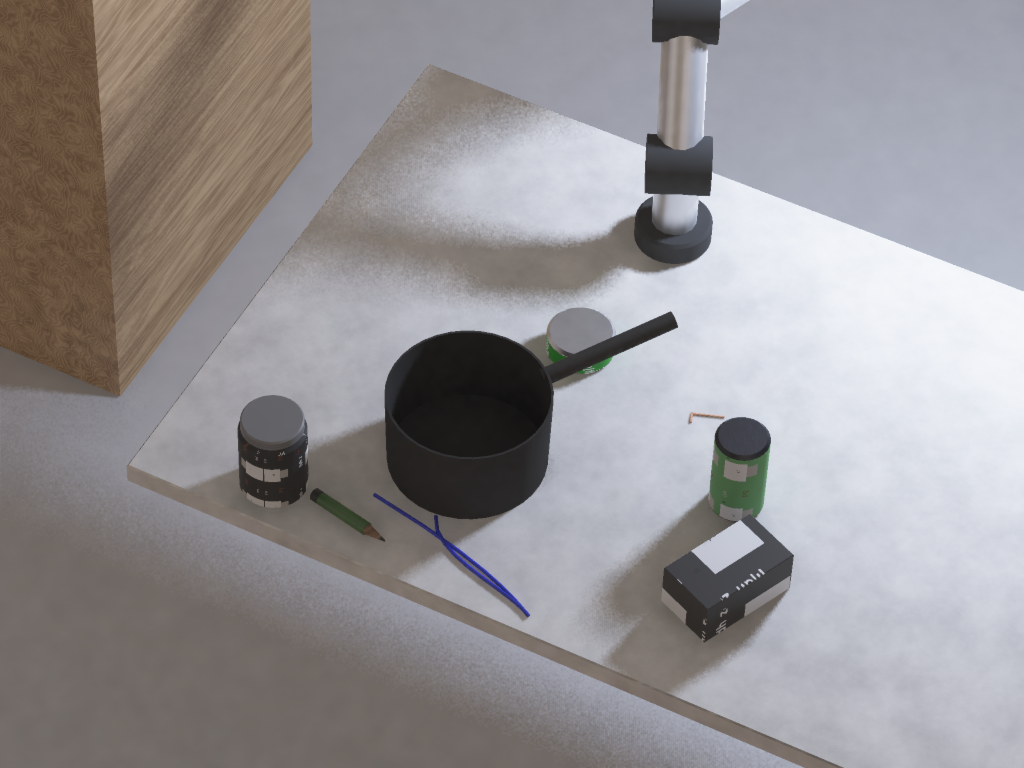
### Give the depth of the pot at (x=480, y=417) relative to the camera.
4.98 m

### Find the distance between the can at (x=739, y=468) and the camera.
4.81 m

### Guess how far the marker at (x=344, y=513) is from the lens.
4.87 m

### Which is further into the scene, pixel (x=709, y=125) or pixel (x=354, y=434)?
pixel (x=709, y=125)

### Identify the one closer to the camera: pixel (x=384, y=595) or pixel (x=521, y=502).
pixel (x=521, y=502)

